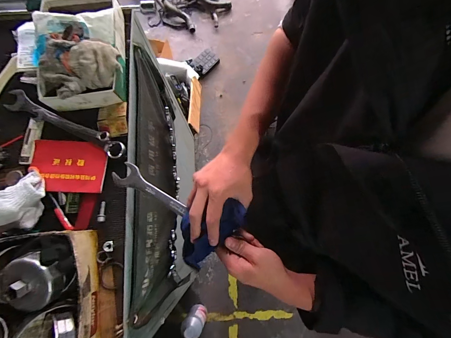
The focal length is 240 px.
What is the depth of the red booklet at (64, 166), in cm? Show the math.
Edges: (30, 165), (106, 165)
Physical size ~ 14.5 cm
Apparent size = 106 - 30 = 76 px
Depth = focal length * physical size / apparent size = 240 * 14.5 / 76 = 45.8 cm
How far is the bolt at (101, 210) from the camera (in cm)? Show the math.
Edges: (101, 201), (101, 222)
Physical size ~ 4.0 cm
Apparent size = 222 - 201 = 21 px
Depth = focal length * physical size / apparent size = 240 * 4.0 / 21 = 45.7 cm
